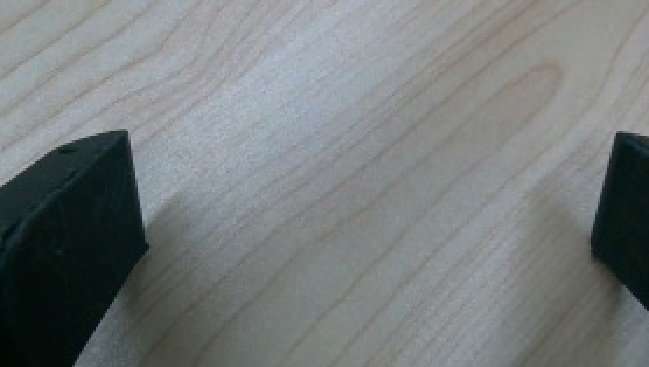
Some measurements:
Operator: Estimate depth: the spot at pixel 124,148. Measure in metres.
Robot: It's about 0.080 metres away.
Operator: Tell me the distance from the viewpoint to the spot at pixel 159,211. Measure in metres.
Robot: Its depth is about 0.100 metres.
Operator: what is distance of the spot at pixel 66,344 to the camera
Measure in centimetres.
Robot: 6.2 centimetres from the camera.
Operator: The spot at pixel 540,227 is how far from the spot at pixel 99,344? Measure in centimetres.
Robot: That's roughly 8.5 centimetres.
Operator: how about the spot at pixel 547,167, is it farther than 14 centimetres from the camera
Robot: No.
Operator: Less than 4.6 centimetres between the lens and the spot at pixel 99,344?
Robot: No.
